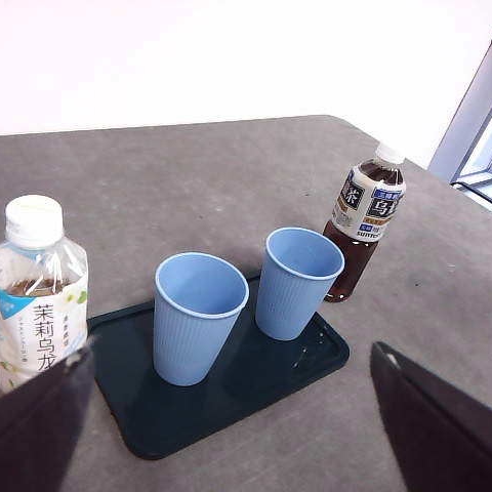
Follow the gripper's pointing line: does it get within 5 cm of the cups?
No

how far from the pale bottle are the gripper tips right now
18.4 cm

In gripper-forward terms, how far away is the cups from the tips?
22.4 cm

